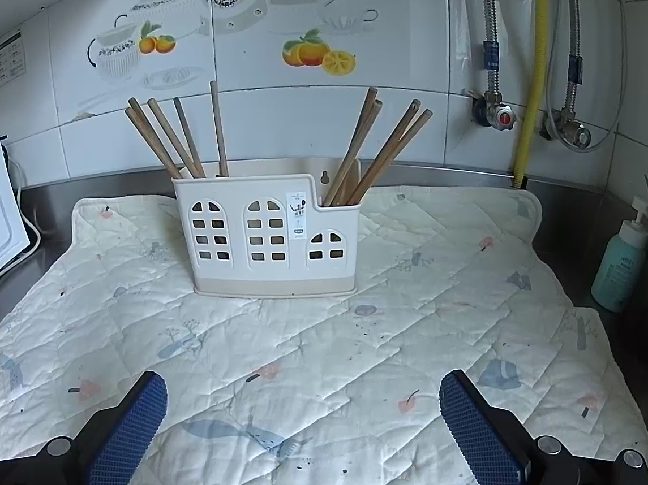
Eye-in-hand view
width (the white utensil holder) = 188 millimetres.
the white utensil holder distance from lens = 362 millimetres.
